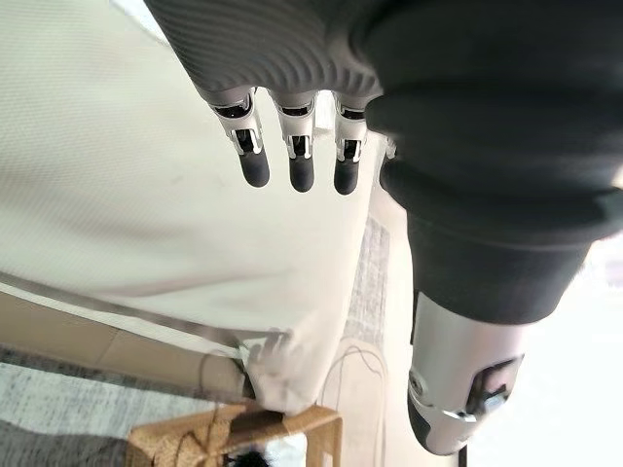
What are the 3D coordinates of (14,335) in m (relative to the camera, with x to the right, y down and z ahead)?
(-0.322, 0.089, 0.320)

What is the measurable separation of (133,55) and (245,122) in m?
0.204

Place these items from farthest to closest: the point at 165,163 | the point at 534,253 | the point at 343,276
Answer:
the point at 343,276 → the point at 165,163 → the point at 534,253

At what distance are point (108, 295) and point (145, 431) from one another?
0.355 meters

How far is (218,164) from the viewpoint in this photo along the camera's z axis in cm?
30.5

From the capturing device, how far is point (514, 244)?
0.050m

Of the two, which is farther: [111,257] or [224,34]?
[111,257]

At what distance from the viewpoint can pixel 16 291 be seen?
0.306 meters

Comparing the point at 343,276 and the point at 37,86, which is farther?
the point at 343,276

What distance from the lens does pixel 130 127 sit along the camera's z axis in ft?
0.825

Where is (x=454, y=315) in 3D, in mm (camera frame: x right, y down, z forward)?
(29, 14, 65)

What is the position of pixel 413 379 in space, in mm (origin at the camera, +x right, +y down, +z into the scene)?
(28, 38, 90)

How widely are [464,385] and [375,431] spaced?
4.144 feet

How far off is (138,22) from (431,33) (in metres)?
0.308

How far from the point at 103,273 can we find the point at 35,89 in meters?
0.166

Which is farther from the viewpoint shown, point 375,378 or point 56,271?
point 375,378

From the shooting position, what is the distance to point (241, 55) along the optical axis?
7.1 centimetres

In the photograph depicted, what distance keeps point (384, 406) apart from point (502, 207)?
134.8 centimetres

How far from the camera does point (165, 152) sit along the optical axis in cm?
27.1

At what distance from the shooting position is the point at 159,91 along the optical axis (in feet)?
0.862

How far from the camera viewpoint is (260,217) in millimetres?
346

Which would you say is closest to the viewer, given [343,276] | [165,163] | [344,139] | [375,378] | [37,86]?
[344,139]

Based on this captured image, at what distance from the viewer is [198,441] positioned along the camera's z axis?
47.1cm
